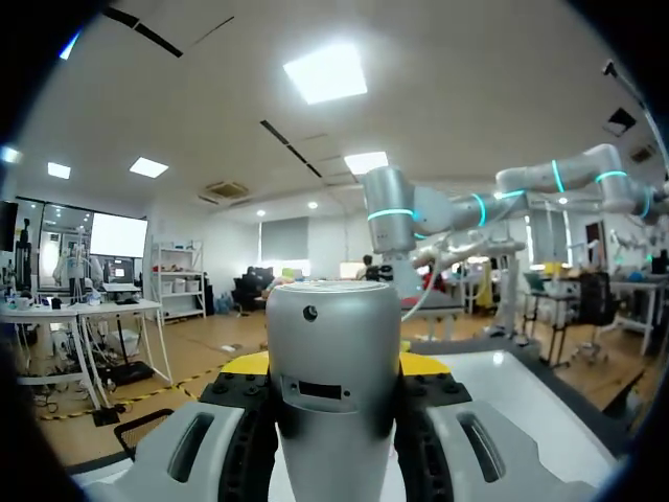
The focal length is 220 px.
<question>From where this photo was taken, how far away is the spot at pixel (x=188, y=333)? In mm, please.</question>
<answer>Around 2861 millimetres.</answer>
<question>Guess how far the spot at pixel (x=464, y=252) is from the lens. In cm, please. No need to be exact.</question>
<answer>136 centimetres.</answer>
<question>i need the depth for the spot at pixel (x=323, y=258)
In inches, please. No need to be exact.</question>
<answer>That's 210 inches.</answer>
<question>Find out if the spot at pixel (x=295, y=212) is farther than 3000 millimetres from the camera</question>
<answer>Yes</answer>
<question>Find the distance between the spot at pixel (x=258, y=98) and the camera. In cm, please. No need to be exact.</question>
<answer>About 165 centimetres from the camera.</answer>
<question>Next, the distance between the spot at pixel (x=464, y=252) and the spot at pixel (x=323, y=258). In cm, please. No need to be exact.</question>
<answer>Around 416 centimetres.</answer>
